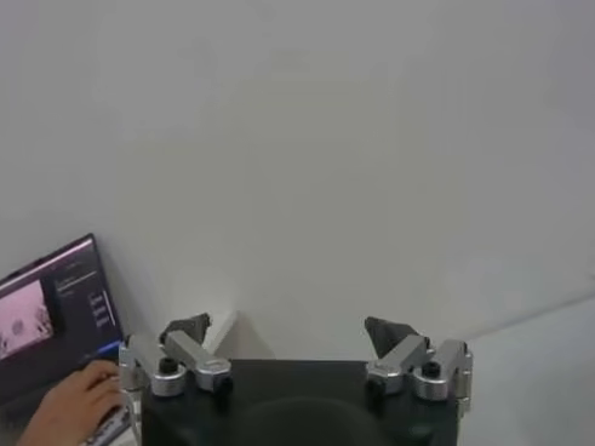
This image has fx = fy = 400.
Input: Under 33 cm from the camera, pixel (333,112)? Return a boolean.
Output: false
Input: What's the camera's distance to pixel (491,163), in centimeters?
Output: 63.0 cm
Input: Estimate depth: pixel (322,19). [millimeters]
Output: 622 mm
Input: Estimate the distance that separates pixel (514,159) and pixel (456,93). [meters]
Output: 0.134 m
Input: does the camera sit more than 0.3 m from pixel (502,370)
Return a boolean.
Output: true
